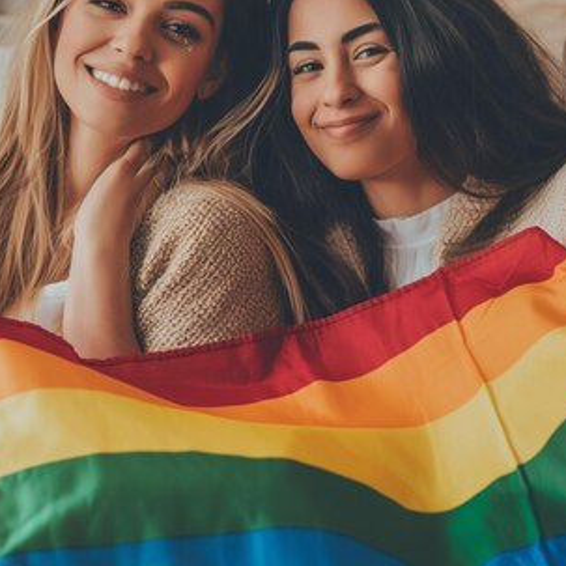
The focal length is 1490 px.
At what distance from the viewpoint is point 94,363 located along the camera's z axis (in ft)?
4.32

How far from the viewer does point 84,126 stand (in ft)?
5.35

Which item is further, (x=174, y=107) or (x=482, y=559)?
(x=174, y=107)

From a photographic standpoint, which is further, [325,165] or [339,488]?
[325,165]

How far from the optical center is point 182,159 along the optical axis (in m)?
1.64

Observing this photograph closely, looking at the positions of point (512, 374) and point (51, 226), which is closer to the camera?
point (512, 374)

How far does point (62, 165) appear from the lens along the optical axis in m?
1.65

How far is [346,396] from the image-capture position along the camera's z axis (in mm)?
1349

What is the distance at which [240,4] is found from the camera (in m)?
1.65

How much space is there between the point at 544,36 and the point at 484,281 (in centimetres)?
71

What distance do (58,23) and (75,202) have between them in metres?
0.20

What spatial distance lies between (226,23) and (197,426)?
55 cm

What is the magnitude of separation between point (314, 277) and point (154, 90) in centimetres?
26

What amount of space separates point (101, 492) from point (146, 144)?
0.55 m

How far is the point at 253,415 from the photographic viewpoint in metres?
1.30

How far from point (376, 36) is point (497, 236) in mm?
243

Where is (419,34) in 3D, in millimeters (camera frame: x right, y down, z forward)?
(140, -255, 1536)

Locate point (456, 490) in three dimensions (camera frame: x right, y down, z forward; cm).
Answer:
(15, 18, 128)

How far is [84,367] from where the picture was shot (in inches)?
51.0

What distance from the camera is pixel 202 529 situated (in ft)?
3.92

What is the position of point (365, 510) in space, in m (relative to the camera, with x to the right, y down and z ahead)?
(0.07, 0.19, 1.24)
